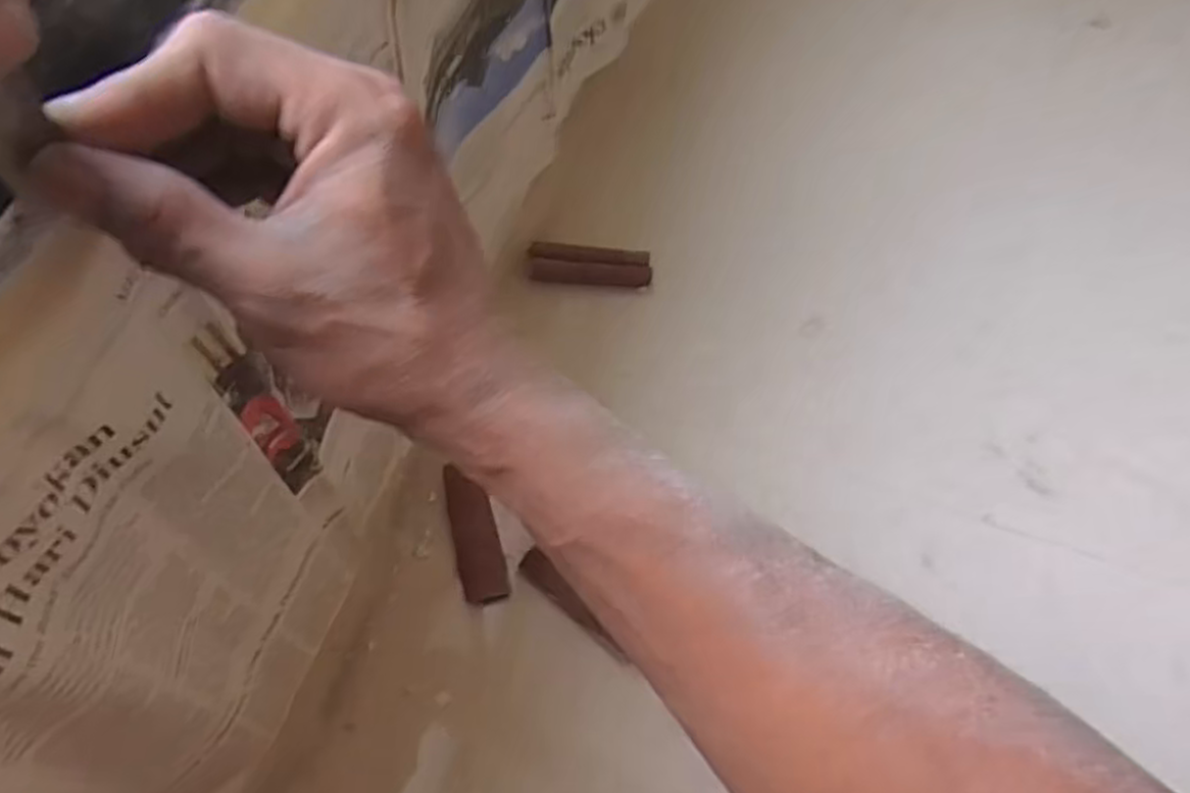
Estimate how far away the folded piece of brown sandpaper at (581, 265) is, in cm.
66.5
